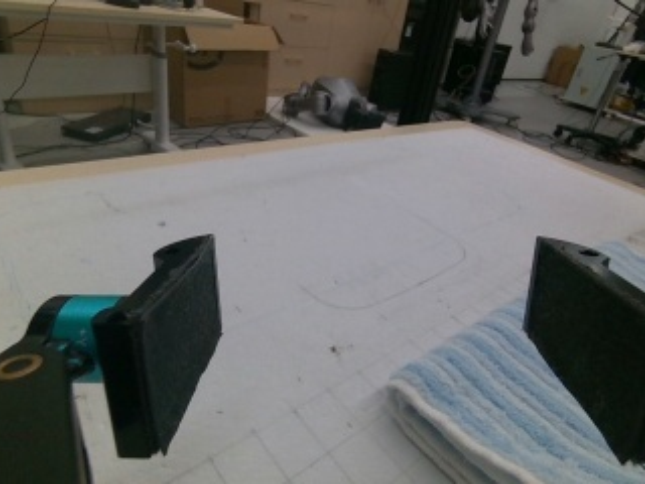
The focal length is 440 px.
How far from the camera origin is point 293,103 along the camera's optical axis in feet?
8.586

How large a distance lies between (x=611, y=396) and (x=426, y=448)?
124 mm

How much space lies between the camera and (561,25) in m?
4.155

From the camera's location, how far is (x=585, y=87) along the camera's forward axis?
145.05 inches

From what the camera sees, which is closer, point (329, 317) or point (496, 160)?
point (329, 317)

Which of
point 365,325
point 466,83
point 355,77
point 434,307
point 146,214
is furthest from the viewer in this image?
point 466,83

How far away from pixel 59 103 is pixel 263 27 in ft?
3.501

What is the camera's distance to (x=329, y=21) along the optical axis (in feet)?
9.164

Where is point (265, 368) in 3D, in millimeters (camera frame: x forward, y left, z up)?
(207, 27, -60)

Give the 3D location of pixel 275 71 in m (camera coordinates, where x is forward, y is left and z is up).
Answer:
(2.723, 0.293, 1.059)

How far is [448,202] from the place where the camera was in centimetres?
40.8

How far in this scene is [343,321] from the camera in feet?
0.802

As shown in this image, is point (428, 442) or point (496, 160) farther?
point (496, 160)

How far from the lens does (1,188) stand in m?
0.314

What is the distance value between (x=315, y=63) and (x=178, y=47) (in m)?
1.064

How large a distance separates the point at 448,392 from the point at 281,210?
7.69 inches

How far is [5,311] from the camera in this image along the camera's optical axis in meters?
0.215

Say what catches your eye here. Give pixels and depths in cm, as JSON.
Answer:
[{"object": "towel", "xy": [549, 402], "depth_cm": 21.3}]
